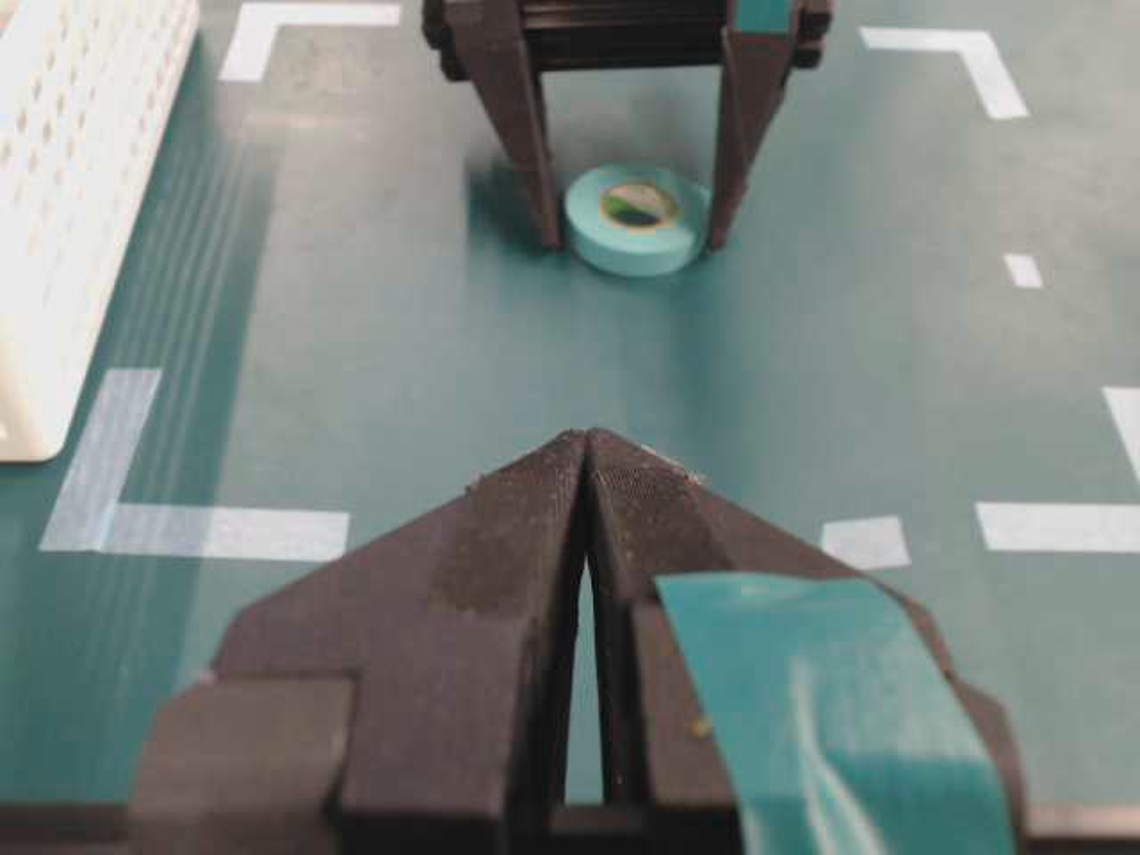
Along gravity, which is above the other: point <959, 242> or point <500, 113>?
Point <500, 113>
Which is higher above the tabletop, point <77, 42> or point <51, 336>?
Point <77, 42>
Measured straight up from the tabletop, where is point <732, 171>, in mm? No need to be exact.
43 mm
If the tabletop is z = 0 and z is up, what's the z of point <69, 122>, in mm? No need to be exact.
71 mm
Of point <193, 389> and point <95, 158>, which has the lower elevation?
Point <193, 389>
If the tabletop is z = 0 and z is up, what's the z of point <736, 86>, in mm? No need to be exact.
71 mm
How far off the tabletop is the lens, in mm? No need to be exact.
277 mm
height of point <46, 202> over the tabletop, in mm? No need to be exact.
64 mm
